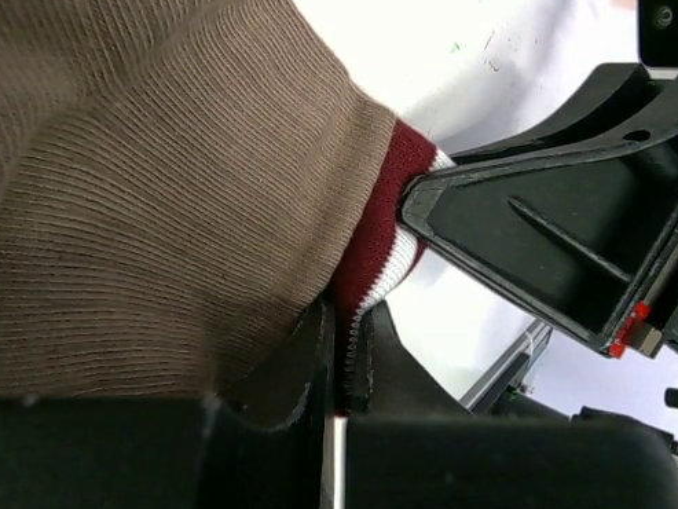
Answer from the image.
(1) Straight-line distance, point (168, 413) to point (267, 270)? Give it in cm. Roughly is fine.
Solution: The segment joining point (168, 413) and point (267, 270) has a length of 9 cm.
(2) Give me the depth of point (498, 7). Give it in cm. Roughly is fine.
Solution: In this image, the depth of point (498, 7) is roughly 20 cm.
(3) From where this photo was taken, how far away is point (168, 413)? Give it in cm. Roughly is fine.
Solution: The camera sees point (168, 413) at a depth of 4 cm.
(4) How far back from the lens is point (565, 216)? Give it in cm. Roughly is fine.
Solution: Looking through the camera, point (565, 216) is about 16 cm away.
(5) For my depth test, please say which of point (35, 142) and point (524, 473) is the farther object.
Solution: As for point (35, 142) and point (524, 473), the farther away is point (35, 142).
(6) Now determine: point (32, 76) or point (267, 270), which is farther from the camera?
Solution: When point (32, 76) and point (267, 270) are compared by camera distance, the farther is point (267, 270).
